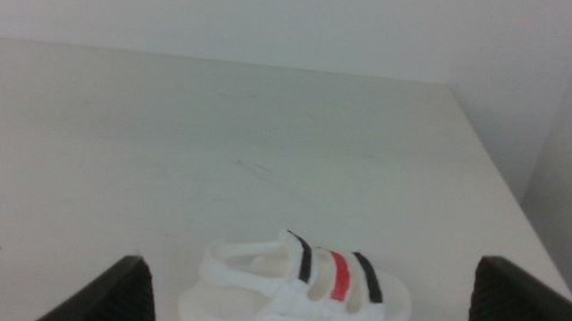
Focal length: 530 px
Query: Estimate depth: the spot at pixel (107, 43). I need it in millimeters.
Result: 634 mm
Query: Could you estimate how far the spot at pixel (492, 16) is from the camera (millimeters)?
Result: 613 mm
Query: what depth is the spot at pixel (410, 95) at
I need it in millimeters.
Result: 619 mm
